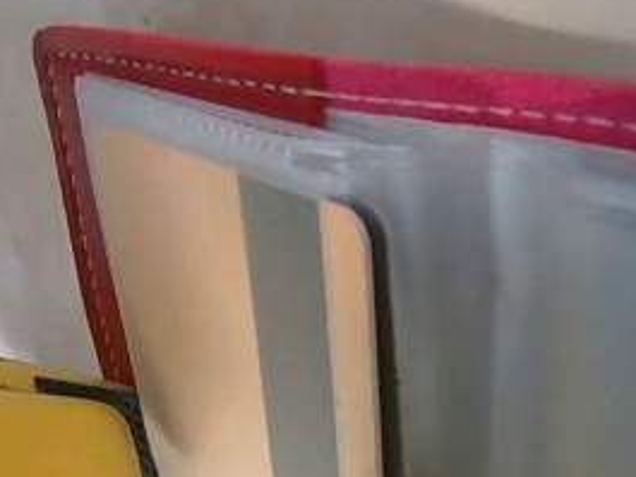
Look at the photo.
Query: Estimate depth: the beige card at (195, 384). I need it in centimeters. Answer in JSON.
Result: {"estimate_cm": 12.3}
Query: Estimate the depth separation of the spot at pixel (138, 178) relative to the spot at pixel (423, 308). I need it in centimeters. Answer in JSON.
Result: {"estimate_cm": 3.7}
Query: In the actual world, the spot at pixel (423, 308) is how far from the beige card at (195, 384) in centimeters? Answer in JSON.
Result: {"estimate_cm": 4.8}
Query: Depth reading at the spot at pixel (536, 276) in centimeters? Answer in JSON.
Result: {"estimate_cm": 7.3}
